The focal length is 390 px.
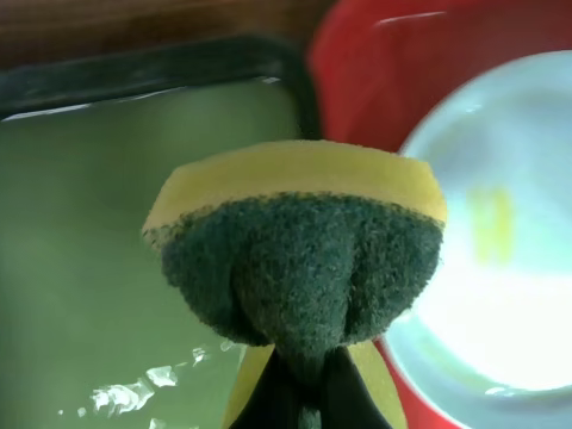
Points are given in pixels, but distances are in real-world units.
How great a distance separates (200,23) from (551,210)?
0.194 m

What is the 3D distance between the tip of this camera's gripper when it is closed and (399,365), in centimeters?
11.0

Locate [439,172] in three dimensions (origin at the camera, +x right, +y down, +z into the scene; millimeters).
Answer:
(74, -21, 183)

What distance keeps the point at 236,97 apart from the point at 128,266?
0.095m

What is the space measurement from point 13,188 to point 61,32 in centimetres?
7.5

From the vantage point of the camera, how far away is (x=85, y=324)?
19.3 cm

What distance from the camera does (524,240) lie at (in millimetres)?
186

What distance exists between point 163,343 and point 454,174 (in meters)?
0.164

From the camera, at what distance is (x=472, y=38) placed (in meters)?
0.178

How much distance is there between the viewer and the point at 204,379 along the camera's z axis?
7.62 inches

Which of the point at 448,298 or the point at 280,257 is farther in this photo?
the point at 448,298

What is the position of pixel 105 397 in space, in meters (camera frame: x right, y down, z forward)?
(-0.089, 0.090, 0.196)

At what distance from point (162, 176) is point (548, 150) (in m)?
0.187

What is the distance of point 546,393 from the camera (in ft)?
0.634

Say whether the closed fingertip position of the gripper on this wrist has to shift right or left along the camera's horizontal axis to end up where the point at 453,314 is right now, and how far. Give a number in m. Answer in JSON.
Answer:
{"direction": "right", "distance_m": 0.079}

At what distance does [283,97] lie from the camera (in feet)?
0.587

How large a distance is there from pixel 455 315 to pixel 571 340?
6.5 centimetres

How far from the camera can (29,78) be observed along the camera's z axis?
0.539ft

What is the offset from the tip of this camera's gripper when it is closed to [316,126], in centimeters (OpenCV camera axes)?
(0.8, -7.3, 8.0)

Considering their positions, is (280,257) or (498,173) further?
(498,173)

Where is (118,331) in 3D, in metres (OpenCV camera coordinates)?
(-0.081, 0.057, 0.193)

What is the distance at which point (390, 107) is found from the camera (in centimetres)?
18.2

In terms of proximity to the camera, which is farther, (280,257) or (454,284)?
(454,284)

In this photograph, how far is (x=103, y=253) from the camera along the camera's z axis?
189 millimetres

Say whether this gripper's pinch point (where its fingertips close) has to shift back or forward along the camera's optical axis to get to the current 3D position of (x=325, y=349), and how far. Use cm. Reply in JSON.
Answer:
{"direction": "back", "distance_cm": 2.0}
